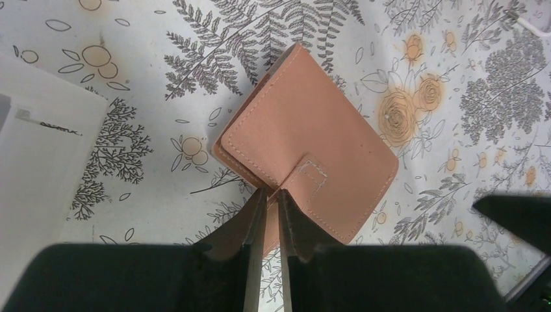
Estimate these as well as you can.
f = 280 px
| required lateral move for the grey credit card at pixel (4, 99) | left |
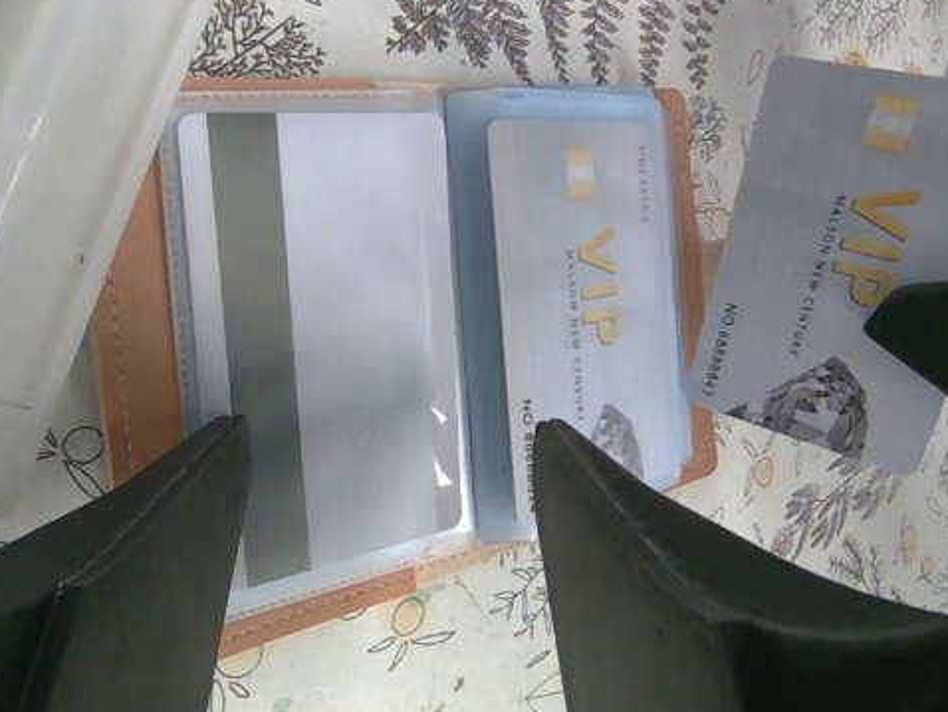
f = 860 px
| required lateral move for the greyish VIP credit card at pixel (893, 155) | right |
